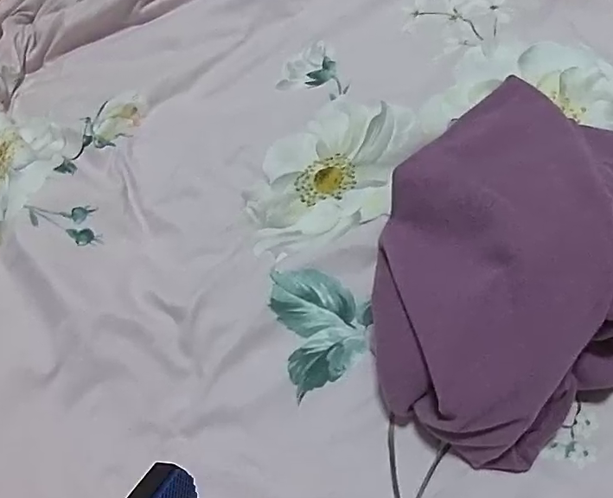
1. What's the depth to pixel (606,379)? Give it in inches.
About 12.3 inches.
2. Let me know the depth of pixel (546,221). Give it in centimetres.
The camera is 31.4 centimetres from pixel (546,221).
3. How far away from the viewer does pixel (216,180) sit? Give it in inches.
Around 19.4 inches.
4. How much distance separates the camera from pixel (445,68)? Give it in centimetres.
The depth is 49.4 centimetres.
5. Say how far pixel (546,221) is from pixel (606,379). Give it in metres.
Roughly 0.117 metres in a straight line.
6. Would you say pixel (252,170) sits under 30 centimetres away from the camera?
No
